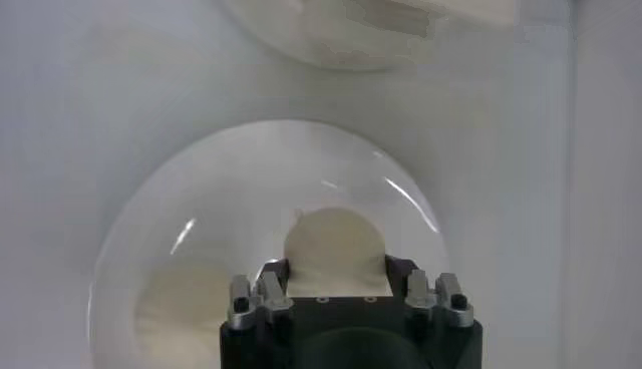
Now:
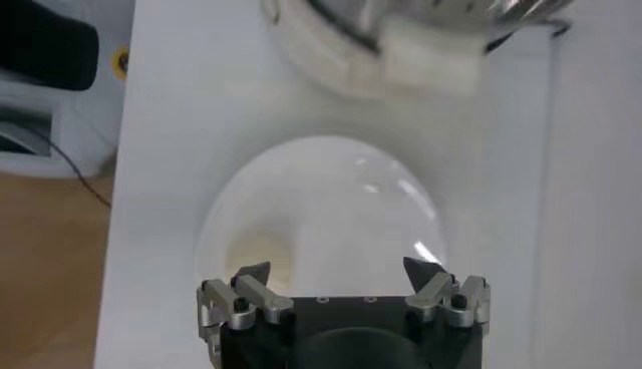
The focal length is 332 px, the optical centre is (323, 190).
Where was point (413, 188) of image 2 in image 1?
[404, 186]
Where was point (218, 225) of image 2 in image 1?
[130, 243]
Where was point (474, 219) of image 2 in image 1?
[480, 225]
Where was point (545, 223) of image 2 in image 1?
[564, 227]
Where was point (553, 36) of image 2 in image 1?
[567, 0]
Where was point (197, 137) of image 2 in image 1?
[103, 120]
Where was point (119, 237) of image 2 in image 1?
out of view
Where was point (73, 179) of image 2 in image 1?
hidden
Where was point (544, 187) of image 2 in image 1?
[561, 183]
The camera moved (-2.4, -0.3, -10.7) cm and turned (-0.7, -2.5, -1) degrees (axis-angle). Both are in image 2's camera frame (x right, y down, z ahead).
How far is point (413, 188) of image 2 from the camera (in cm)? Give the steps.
Match in image 1: (404, 186)
Lens distortion: small
Without the rotation = (404, 186) rotated by (0.7, 2.5, 1) degrees = (420, 183)
Disparity in x = 420 - 413 = 7 px, too small to triangulate
Estimated depth ≈ 42.5 cm
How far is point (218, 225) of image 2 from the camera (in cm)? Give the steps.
Match in image 1: (130, 243)
Lens distortion: small
Without the rotation = (130, 243) rotated by (0.7, 2.5, 1) degrees = (148, 234)
Disparity in x = 148 - 218 = -70 px
Pixels from centre = 148 - 323 = -175 px
Depth = (focal length * move right - pixels from centre * move ahead) / disparity = (332 * (-2.4) - (-175) * (-10.7)) / (-70) = (-796.8 - 1872.5) / (-70) = -2669.3 / (-70) = 38.1 cm
